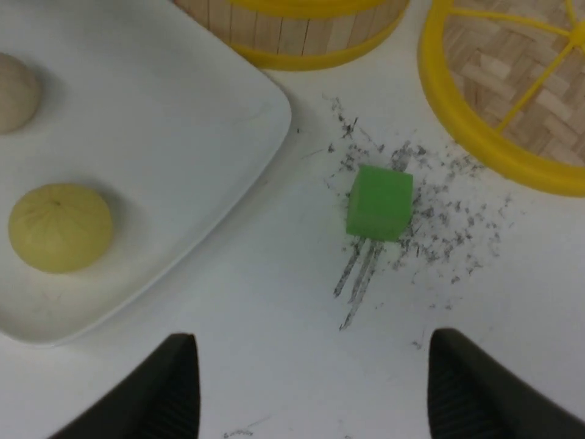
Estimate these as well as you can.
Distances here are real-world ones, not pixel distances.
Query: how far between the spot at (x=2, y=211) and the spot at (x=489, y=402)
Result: Roughly 34.2cm.
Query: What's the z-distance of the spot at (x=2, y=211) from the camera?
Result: That's 35.1cm.
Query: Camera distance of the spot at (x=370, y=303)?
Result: The depth is 35.8cm.
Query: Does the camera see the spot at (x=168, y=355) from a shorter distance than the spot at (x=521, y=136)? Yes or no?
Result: Yes.
